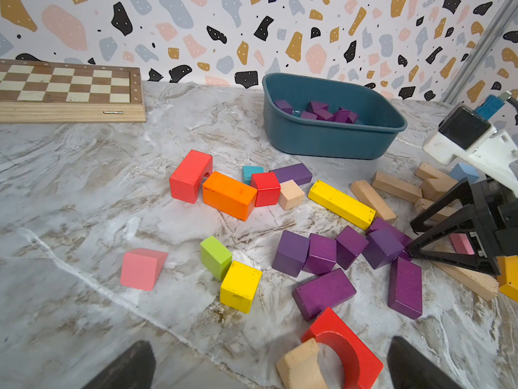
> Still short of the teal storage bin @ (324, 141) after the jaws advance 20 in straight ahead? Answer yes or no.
no
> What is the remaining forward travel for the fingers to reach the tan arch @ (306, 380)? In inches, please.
1.7
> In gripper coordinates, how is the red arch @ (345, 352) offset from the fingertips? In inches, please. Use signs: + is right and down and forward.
2.4, 3.6, 2.5
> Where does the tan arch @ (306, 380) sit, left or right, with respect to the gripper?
right
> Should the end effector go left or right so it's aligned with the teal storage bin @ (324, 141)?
right
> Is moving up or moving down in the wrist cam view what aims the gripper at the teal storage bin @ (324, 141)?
up
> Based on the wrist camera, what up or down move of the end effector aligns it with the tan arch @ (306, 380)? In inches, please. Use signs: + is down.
3.7
